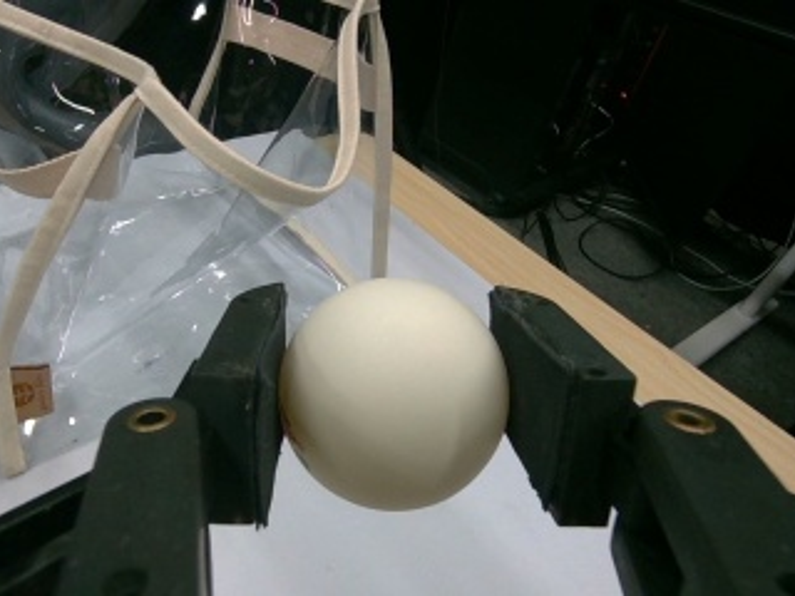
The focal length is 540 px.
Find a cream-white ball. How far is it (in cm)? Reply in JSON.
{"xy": [391, 391], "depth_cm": 8.2}
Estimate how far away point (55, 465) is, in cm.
28.4
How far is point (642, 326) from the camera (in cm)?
138.2
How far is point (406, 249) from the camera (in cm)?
45.8
